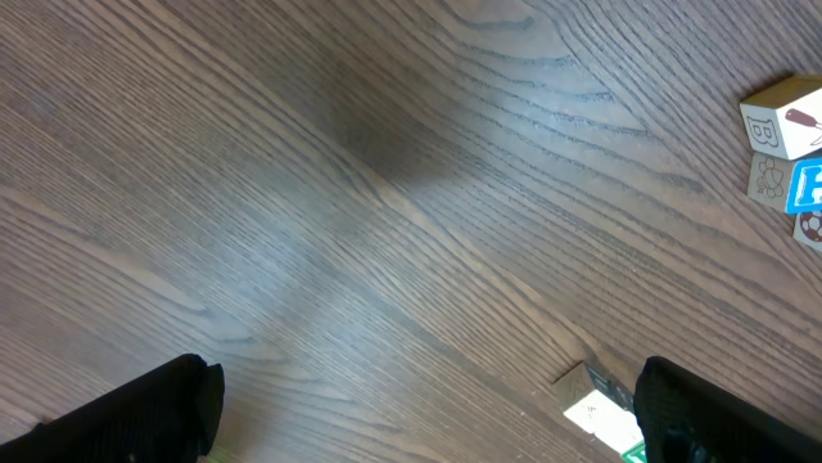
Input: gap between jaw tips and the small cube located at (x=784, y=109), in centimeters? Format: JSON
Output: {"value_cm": 23.6}
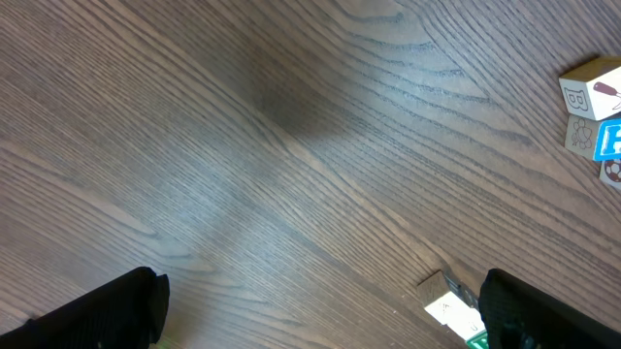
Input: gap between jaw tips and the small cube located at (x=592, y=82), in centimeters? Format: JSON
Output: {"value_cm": 23.6}
